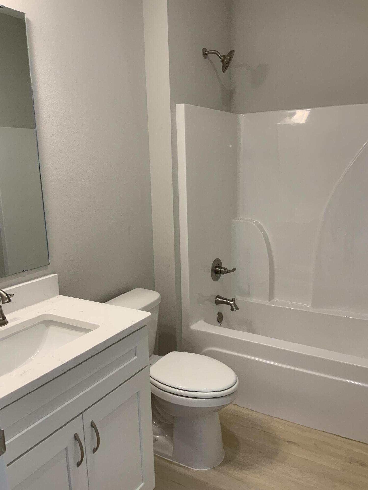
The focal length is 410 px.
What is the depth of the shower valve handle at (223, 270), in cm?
286.5
